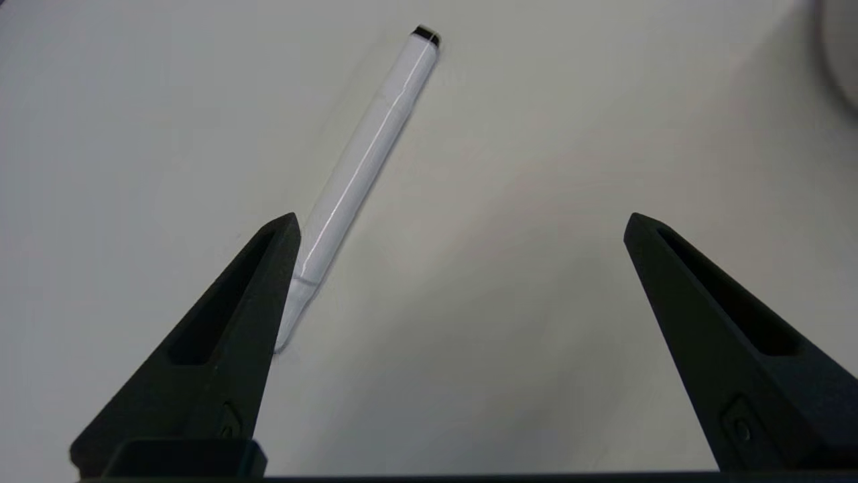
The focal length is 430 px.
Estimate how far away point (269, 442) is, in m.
0.20
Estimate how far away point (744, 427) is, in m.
0.07
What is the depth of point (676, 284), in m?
0.10
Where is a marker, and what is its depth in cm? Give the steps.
Pixel: (377, 131)
Opposite edges: (328, 178), (364, 197)
Size in pixels = sqrt((364 - 328)^2 + (197 - 178)^2) = 41 px
Real size ≈ 1.8 cm
Depth = focal length * real size / size in pixels = 430 * 1.8 / 41 = 18.9 cm
